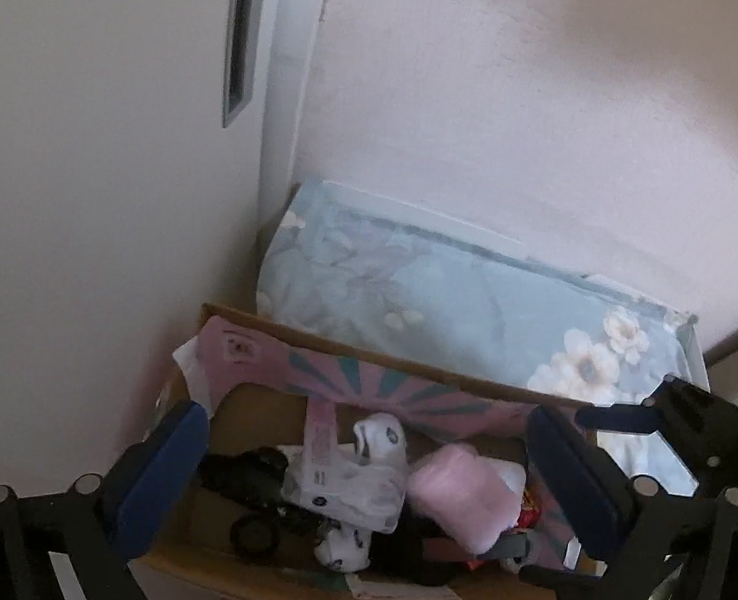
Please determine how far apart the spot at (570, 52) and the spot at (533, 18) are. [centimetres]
It's about 5.6 centimetres.
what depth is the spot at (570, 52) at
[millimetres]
Depth: 296 millimetres.
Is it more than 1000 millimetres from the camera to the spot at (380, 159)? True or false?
false
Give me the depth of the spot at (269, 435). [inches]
Looks like 12.0 inches.
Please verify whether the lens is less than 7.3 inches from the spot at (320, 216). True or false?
false
